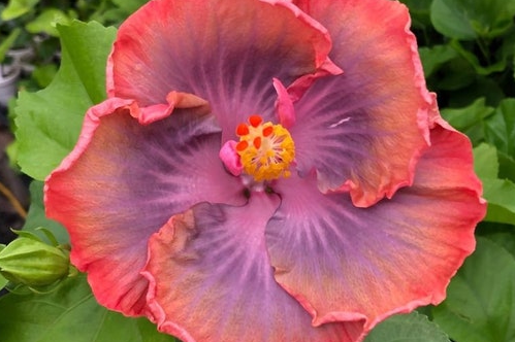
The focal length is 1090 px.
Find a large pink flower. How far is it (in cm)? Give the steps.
Location: (265, 175)
Opposite edges: (89, 113), (470, 249)
Span in pixels = √((470 - 89)² + (249 - 113)²) = 405 px
Real span ≈ 16.0 cm
Distance from the camera = focal length · real span / span in pixels = 1090 · 16.0 / 405 = 43.1 cm
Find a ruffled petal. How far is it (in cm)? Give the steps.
Location: (215, 47)
Opposite edges: (111, 54), (330, 43)
Span in pixels = √((330 - 111)² + (54 - 43)²) = 219 px
Real span ≈ 8.6 cm
Distance from the camera = focal length · real span / span in pixels = 1090 · 8.6 / 219 = 42.8 cm
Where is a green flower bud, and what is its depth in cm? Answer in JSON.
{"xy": [32, 262], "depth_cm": 43.7}
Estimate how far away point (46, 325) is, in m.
0.454
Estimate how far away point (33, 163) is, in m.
0.481
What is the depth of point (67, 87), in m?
0.501
